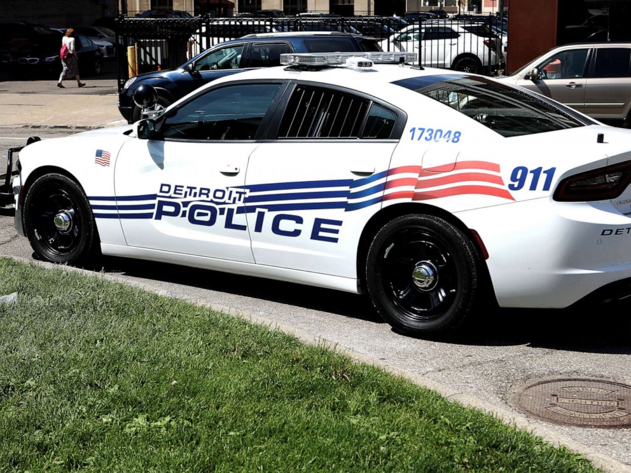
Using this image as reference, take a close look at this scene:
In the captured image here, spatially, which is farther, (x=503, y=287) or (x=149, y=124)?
(x=149, y=124)

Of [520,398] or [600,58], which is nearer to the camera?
[520,398]

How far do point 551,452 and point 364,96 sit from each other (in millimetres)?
2750

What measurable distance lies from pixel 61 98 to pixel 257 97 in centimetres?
1910

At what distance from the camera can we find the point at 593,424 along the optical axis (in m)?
4.10

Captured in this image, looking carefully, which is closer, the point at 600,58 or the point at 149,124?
the point at 149,124

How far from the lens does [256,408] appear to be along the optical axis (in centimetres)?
397

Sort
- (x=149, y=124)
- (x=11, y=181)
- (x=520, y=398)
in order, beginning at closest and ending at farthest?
(x=520, y=398)
(x=149, y=124)
(x=11, y=181)

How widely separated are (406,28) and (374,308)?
80.6ft

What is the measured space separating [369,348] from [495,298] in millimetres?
783

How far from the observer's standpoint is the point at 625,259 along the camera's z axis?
484cm

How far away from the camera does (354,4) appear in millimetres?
65000

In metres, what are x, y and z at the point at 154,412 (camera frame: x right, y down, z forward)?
(-0.71, 0.78, 3.91)

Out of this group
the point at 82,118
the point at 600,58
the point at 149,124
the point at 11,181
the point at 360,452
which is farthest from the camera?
the point at 82,118

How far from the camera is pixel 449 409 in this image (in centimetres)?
399

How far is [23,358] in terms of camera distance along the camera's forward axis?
177 inches

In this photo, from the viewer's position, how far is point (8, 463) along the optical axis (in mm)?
3480

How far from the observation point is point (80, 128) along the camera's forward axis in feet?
60.7

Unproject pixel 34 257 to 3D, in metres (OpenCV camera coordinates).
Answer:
(-2.26, 0.17, 7.15)

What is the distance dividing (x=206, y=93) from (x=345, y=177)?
145 cm

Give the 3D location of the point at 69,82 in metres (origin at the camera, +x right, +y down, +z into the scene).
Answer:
(-8.47, -5.28, 30.52)

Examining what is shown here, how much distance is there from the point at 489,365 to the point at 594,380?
559 mm

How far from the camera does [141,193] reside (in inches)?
250
